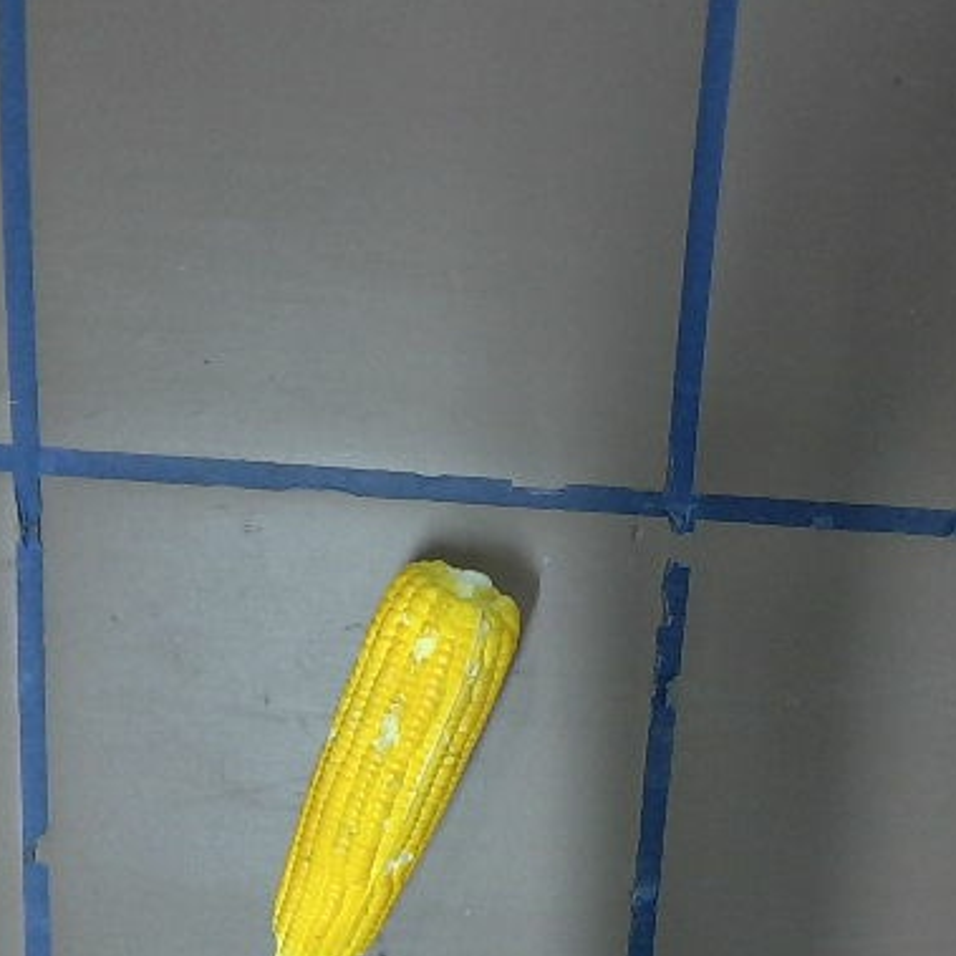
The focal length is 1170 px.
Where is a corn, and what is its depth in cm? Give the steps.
Position in the image: (442, 641)
Edges: (322, 752), (446, 801)
Apparent size = √((446 − 322)² + (801 − 752)²) = 133 px
True size ≈ 4.7 cm
Depth = focal length × true size ÷ apparent size = 1170 × 4.7 ÷ 133 = 41.3 cm
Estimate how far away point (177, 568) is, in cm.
43.5
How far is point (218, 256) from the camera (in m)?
0.41
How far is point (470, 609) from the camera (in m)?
0.40
